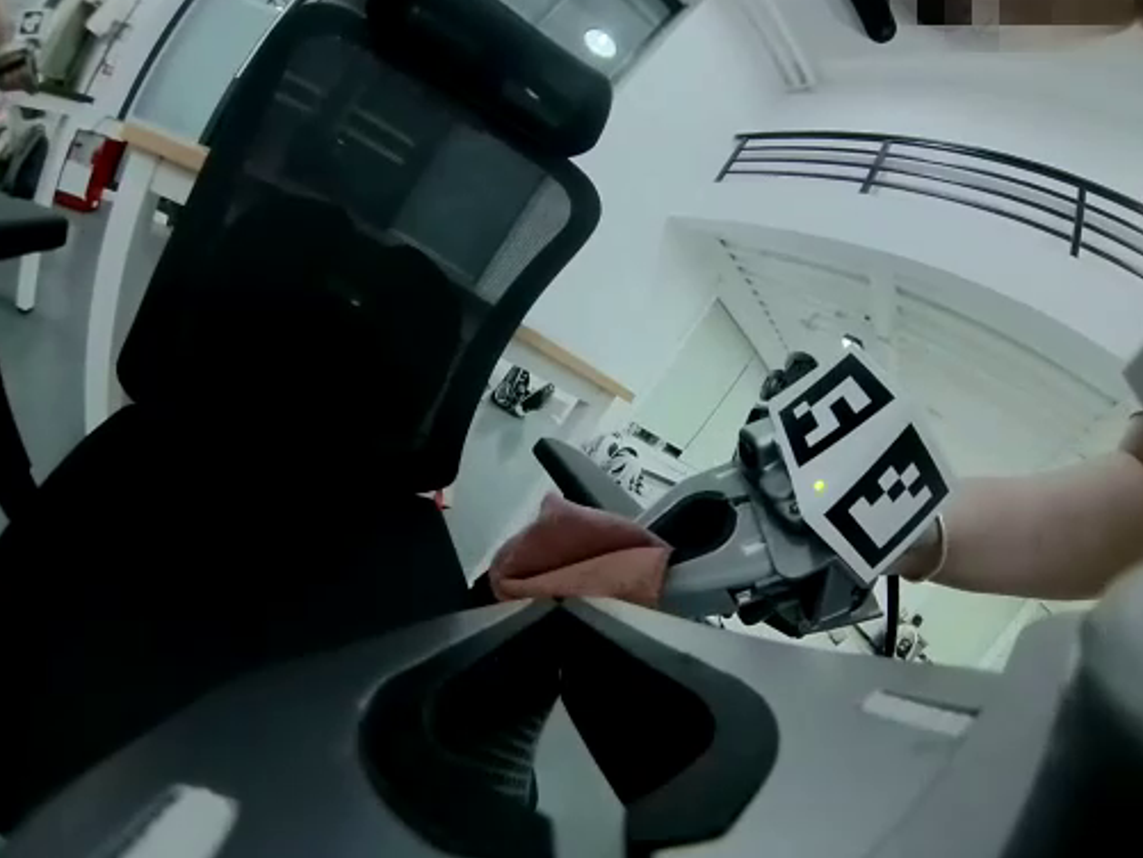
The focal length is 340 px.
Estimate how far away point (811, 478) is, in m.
0.130
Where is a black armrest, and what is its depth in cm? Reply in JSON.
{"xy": [571, 468], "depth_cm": 35.1}
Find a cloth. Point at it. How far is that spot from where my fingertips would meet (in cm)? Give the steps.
Where the fingertips would meet: at (582, 592), depth ≈ 11.0 cm
Cloth: at (576, 548), depth ≈ 18.4 cm
Forward = object depth - fingertip depth = 18.4 - 11.0 = 7.4 cm
Right of the fingertips ≈ 0.1 cm
Down from the fingertips ≈ 1.0 cm
Distance = √(forward² + right² + down²) = √(7.4² + 0.1² + 1.0²) = 7.5 cm
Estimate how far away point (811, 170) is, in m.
1.928
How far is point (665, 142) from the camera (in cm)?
253.9
